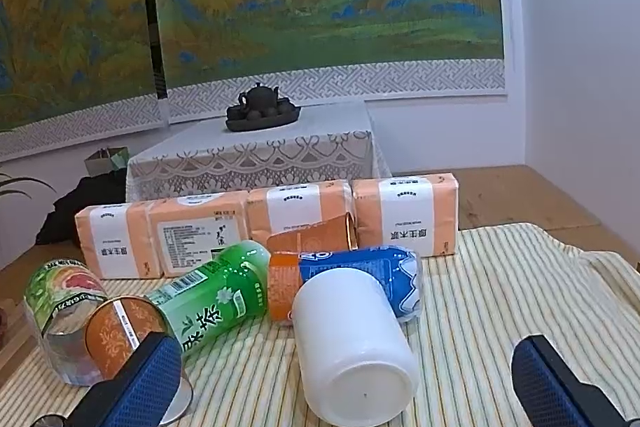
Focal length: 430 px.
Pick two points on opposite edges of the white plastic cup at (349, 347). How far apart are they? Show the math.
True span ≈ 6.6 cm
Endpoints: (298, 358), (404, 337)
Span in the image = sqrt((404 - 298)^2 + (358 - 337)^2) = 108 px
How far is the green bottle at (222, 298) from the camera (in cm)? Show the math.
True span ≈ 6.0 cm
Endpoints: (202, 264), (237, 324)
Span in the image = sqrt((237 - 202)^2 + (324 - 264)^2) = 69 px
Distance = focal length * true span / span in the image = 430 * 6.0 / 69 = 37.4 cm
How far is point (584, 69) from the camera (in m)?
1.208
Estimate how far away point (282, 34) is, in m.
1.670
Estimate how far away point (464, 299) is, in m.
0.394
